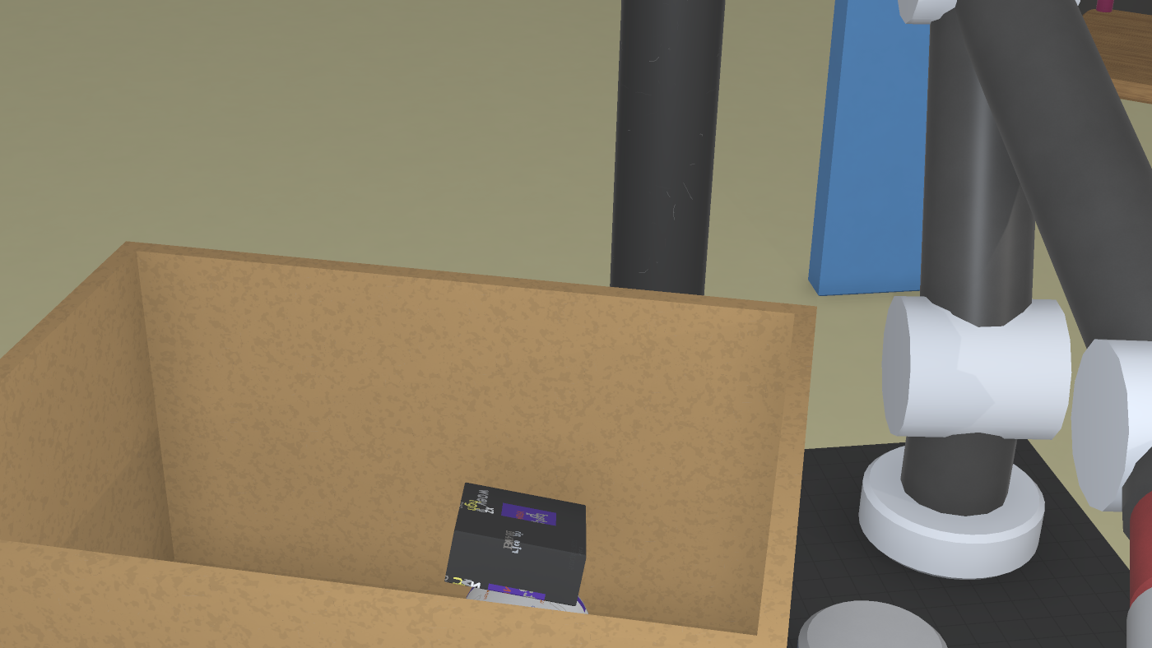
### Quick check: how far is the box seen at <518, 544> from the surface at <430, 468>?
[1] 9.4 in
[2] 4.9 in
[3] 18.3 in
2

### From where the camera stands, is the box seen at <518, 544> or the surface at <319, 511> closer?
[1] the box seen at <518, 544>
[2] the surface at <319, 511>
1

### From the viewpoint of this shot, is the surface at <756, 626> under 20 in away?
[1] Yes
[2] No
2

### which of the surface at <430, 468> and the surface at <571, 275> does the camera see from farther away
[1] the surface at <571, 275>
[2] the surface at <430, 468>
1

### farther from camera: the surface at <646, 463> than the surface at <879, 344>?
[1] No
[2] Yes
1

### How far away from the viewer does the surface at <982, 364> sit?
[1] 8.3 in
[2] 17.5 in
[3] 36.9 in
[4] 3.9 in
3

